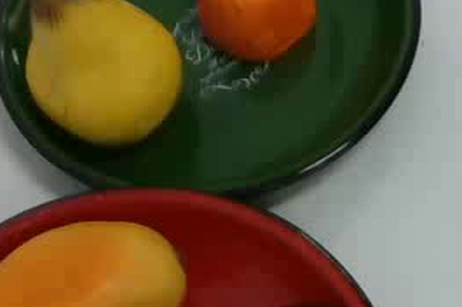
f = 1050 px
1. open gripper how much for the pear at (101, 58)?
A) 76 millimeters B) 159 millimeters
A)
2. Let me check the distance from the green plate at (250, 128) to the pear at (101, 58).
A) 219 millimeters B) 89 millimeters C) 140 millimeters D) 344 millimeters
B)
3. Find the depth of the pear at (101, 58).
A) 493 millimeters B) 989 millimeters
A)
